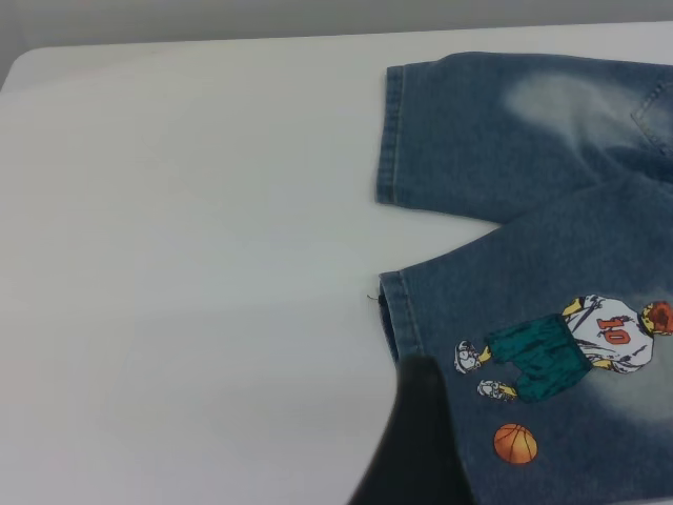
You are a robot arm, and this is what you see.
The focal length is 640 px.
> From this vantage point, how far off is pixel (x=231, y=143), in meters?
0.604 m
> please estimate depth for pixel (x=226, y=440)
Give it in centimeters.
43.3 cm
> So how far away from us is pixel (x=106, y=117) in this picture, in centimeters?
62.8 cm
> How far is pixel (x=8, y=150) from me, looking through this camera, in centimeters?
60.3 cm
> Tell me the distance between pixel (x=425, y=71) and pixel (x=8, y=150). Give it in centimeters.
40.3 cm
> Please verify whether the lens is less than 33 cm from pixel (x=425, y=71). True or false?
false
